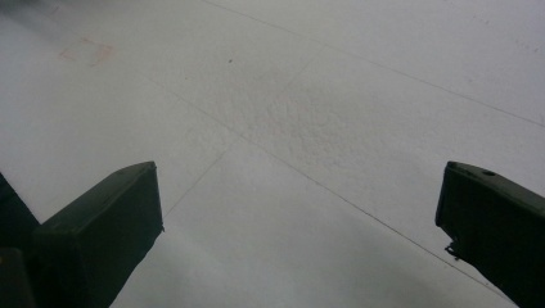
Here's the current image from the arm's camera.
> How much distance separates the camera from point (171, 212)?
about 5.9 in
> How much extra distance from the camera does point (530, 41) have compared with point (492, 200)?
about 4.2 in
> Q: distance between point (423, 281) and point (492, 200)?
about 2.6 in
> Depth-wise, which is further back, point (140, 34) or point (193, 159)?
point (140, 34)
> Compare the depth of point (252, 125) and point (423, 281); which is closer to the camera?
point (423, 281)
> Estimate, in the real 3D scene, the distance from point (171, 212) to point (530, 41).
about 9.6 in
> How much is the distance from point (252, 125) to point (193, 159)?
about 1.6 in
